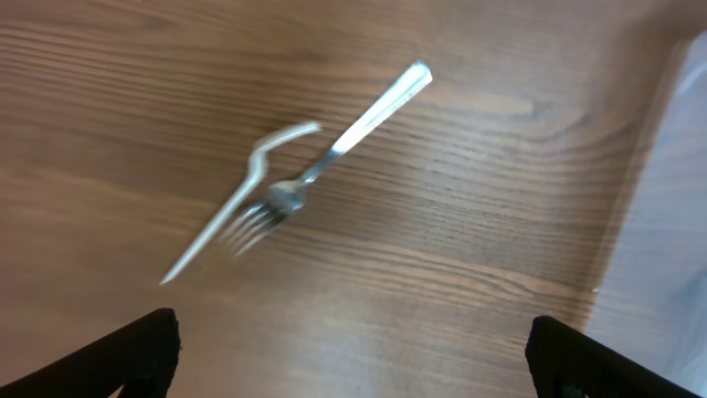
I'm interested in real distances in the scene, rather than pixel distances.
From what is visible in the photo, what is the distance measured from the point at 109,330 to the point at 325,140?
234 mm

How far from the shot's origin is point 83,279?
28.2 centimetres

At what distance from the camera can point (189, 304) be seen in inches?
11.14

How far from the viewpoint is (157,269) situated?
278 millimetres

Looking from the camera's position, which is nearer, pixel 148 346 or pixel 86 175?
pixel 148 346

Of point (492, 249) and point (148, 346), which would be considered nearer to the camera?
point (148, 346)

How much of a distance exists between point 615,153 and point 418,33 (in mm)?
163

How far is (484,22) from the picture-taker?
23.8 centimetres

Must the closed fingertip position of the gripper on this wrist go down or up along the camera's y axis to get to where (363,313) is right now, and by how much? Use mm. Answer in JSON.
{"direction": "down", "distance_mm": 54}

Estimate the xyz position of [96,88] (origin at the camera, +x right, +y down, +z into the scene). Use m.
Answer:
(-0.185, -0.080, 0.254)

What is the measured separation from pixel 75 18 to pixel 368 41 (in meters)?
0.203

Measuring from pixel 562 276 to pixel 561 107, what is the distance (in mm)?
125

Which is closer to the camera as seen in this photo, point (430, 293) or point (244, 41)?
point (244, 41)

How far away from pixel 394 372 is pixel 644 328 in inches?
7.77

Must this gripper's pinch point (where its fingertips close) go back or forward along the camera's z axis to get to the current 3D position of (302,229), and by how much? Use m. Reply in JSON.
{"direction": "forward", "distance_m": 0.173}

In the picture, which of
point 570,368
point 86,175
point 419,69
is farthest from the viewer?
point 86,175

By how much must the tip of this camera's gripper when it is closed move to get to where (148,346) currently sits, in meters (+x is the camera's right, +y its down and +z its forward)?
(-0.046, 0.000, -0.014)

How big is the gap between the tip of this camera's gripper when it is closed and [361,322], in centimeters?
19.7

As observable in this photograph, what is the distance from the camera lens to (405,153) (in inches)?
10.08

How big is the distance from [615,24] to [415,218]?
185mm

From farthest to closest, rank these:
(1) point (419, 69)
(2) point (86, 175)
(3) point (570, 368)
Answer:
(2) point (86, 175), (1) point (419, 69), (3) point (570, 368)

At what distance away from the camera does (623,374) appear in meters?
0.063

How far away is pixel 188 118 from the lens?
0.840 ft

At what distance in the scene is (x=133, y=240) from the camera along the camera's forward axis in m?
0.274

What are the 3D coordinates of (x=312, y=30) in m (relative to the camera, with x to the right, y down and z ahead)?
(-0.029, -0.115, 0.242)

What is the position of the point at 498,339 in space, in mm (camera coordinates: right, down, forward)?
(113, 110, 281)

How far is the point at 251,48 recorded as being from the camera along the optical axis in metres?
0.246
